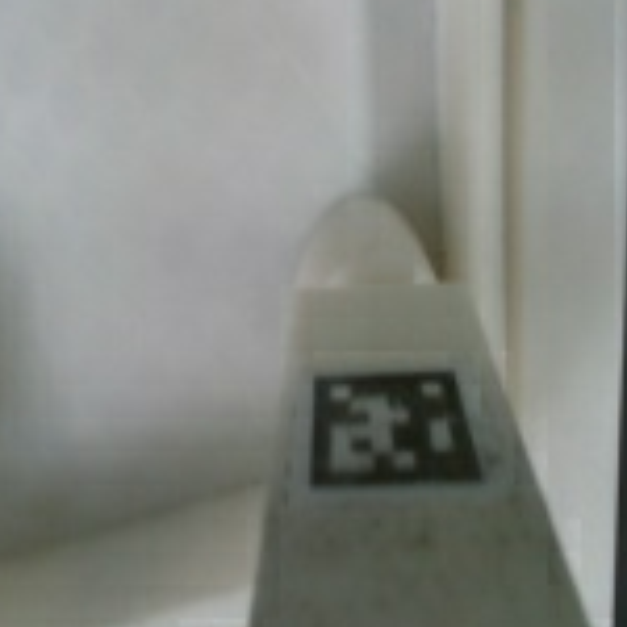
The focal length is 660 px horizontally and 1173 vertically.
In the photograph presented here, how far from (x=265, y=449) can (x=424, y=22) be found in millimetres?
66

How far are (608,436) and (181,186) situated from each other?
94mm

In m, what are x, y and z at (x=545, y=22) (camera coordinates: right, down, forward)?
(0.041, -0.029, 0.115)

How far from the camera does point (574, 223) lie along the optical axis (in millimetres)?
122

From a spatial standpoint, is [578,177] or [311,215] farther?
[311,215]

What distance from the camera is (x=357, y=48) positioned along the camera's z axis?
0.14 metres

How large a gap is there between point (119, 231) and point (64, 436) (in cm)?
3.1

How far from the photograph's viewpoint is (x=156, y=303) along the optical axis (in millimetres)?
150

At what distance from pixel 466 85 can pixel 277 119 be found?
0.04m

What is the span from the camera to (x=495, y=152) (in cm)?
11.9

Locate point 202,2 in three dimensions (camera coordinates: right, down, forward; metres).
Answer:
(-0.023, -0.036, 0.139)

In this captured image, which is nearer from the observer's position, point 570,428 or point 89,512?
point 570,428

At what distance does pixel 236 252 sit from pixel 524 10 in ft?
0.22

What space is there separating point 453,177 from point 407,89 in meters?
0.02

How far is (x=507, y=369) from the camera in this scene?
0.418 feet

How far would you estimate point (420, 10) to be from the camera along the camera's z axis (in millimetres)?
140

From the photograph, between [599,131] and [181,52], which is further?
[181,52]

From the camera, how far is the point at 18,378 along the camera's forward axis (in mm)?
152

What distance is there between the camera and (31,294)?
0.488 feet

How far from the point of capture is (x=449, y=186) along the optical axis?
14.0 cm

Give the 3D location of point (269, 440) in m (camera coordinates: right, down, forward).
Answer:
(-0.010, 0.017, 0.157)
